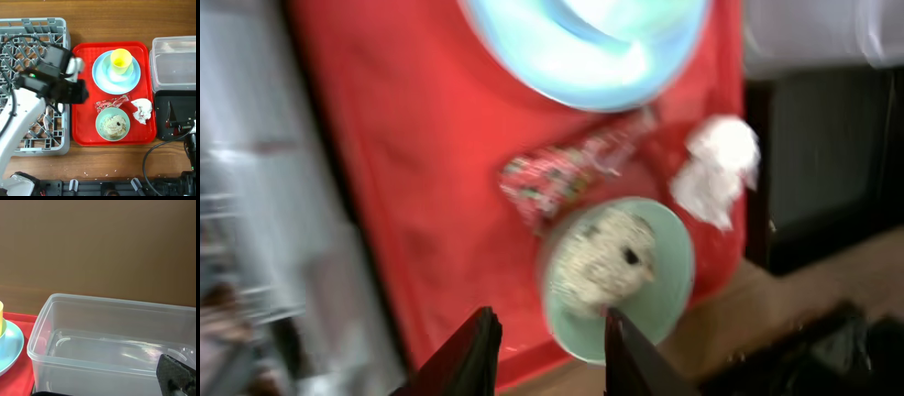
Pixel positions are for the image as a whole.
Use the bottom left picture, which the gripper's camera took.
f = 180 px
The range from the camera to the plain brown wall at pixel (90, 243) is 54 cm.
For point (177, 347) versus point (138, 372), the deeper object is point (177, 347).
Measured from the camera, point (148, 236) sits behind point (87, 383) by 31 cm.
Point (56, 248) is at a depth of 55 cm.
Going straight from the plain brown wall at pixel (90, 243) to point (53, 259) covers 13 cm.
